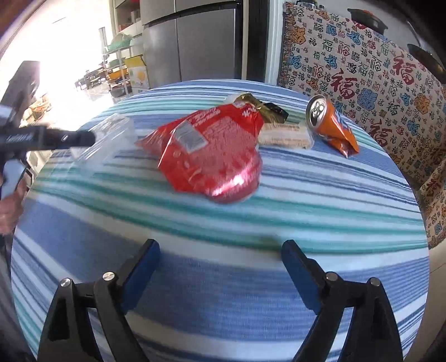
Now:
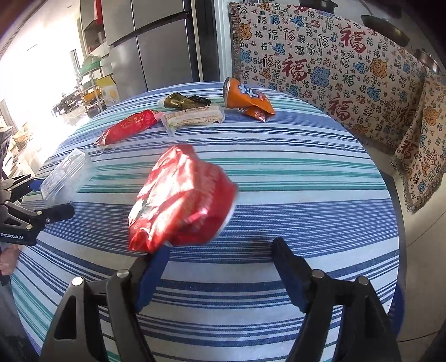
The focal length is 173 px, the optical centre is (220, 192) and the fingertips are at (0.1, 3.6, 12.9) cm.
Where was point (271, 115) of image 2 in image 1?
[356, 153]
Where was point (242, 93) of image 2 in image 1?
[337, 122]
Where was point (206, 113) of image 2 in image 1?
[297, 134]
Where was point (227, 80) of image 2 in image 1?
[321, 101]
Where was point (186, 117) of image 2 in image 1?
[275, 135]
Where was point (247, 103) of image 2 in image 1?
[340, 135]
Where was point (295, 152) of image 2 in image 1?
[376, 204]
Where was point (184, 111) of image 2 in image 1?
[272, 126]
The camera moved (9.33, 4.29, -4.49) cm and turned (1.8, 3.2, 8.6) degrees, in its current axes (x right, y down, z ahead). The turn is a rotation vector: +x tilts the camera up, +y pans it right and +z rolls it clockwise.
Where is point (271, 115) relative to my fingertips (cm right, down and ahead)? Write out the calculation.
Match in image 1: (356, 153)
Lens distortion: too large to triangulate
Depth by eye ≈ 24.8 cm
Right of the camera ≈ 8.3 cm
Down from the camera ≈ -12.3 cm
From the fingertips = (right, down, depth) − fingertips = (8.3, -12.3, 24.8) − (0.1, 3.6, 12.9) = (8.2, -15.9, 11.9) cm
Between the fingers? no
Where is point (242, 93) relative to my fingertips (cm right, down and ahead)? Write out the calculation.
Match in image 1: (337, 122)
Lens distortion: too large to triangulate
Depth by eye ≈ 22.7 cm
Right of the camera ≈ 3.3 cm
Down from the camera ≈ -14.9 cm
From the fingertips = (right, down, depth) − fingertips = (3.3, -14.9, 22.7) − (0.1, 3.6, 12.9) = (3.2, -18.5, 9.8) cm
Between the fingers? no
